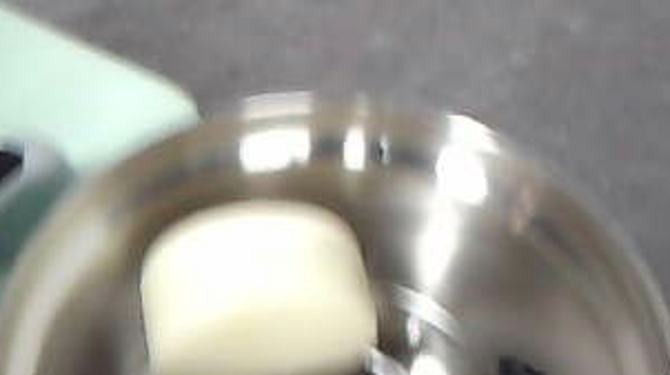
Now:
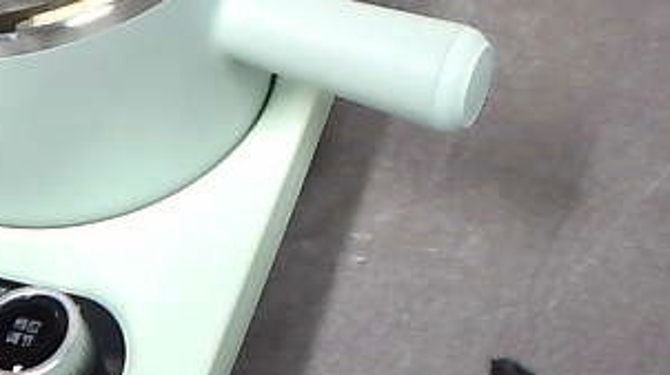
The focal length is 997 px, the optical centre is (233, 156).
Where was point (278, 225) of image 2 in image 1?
out of view
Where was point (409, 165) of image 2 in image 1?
out of view
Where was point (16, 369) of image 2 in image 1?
out of view
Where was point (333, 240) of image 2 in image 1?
out of view
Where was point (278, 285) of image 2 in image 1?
out of view
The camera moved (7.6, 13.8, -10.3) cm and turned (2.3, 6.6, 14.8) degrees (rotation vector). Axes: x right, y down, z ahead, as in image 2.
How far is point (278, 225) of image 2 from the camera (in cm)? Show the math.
Same point in image 1: out of view, so can't triangulate
Depth by eye ≈ 34.4 cm
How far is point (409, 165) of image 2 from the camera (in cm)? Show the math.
Same point in image 1: out of view, so can't triangulate
Depth by eye ≈ 40.9 cm
